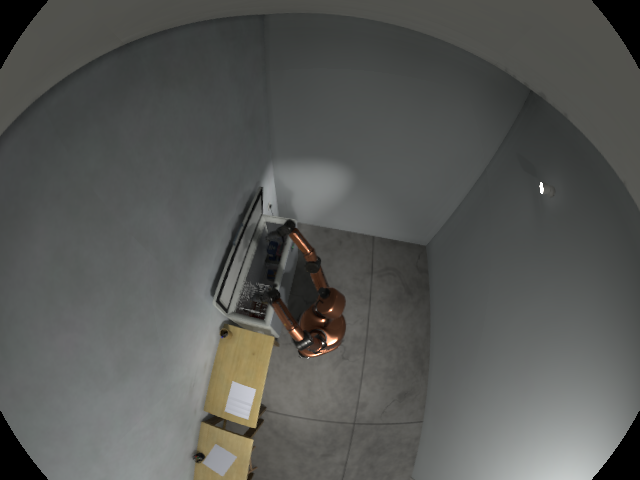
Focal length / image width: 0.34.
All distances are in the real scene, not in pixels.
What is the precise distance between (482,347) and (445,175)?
181.1 cm

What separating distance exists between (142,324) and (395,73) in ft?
7.632

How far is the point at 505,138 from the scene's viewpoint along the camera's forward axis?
56.83 inches

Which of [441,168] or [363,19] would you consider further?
[441,168]

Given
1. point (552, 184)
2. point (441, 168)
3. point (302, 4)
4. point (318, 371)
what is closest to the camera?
point (302, 4)

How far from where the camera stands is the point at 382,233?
3.155m

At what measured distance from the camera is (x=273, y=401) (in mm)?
1948

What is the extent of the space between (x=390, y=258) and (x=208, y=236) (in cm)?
248.9

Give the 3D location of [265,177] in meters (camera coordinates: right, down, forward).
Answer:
(-0.591, -0.677, 2.253)

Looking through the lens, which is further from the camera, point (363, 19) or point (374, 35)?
point (374, 35)

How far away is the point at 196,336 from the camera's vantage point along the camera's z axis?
124.7cm

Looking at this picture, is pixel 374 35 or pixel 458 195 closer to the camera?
pixel 374 35

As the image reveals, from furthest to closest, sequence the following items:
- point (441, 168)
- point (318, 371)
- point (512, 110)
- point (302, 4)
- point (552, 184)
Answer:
point (318, 371), point (441, 168), point (512, 110), point (552, 184), point (302, 4)

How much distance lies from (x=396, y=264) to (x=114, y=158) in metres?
3.172

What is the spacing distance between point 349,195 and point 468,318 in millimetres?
1976

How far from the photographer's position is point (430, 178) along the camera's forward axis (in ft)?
7.065

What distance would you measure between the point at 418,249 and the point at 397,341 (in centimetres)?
146.5

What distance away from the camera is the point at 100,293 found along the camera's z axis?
0.486 metres

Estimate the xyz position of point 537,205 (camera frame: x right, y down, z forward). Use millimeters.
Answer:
(1700, -270, 1085)

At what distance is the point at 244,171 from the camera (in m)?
1.678

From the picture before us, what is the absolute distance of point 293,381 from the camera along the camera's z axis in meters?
2.101

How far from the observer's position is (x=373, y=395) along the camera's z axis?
204.4cm

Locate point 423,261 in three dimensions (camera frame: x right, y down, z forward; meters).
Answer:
(1.574, 0.327, 3.058)
